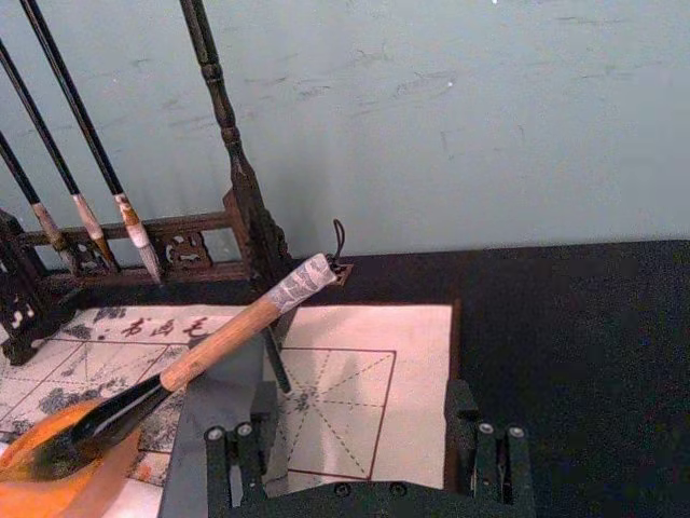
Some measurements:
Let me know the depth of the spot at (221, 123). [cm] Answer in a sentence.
The distance from the camera to the spot at (221, 123) is 28.0 centimetres.
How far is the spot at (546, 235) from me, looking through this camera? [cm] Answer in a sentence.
In camera coordinates, the spot at (546, 235) has a depth of 38.7 centimetres.
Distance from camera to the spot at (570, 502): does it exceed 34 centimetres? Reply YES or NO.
NO.
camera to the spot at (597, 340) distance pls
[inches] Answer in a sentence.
The spot at (597, 340) has a depth from the camera of 11.1 inches.
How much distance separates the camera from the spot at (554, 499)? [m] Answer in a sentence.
From where the picture was taken, the spot at (554, 499) is about 0.205 metres away.
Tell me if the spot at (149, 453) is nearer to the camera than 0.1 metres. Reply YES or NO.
NO.
